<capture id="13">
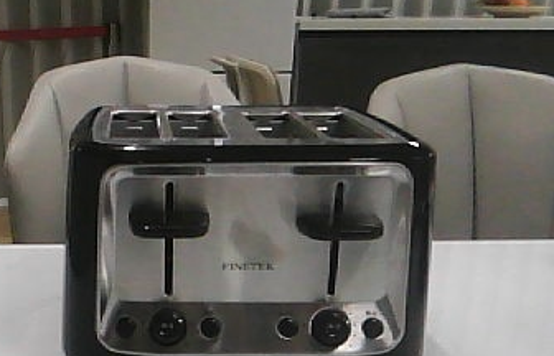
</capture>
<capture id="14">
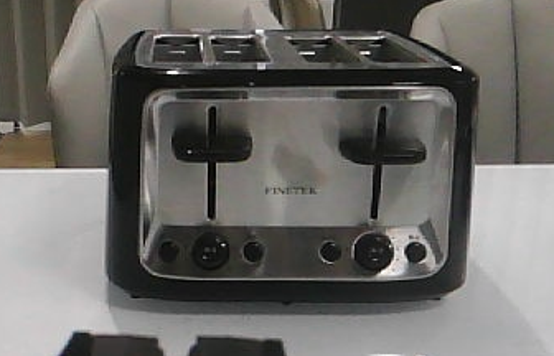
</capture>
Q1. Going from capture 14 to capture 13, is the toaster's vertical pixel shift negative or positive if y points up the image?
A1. negative

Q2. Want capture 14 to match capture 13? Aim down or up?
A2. up

